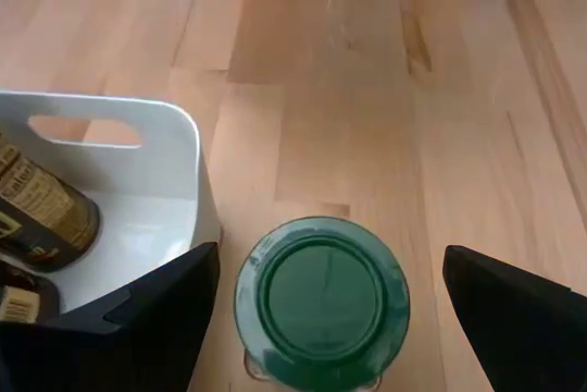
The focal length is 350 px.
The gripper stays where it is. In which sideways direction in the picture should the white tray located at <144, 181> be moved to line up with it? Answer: right
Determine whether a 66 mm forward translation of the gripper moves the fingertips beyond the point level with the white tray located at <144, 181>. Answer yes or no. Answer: no
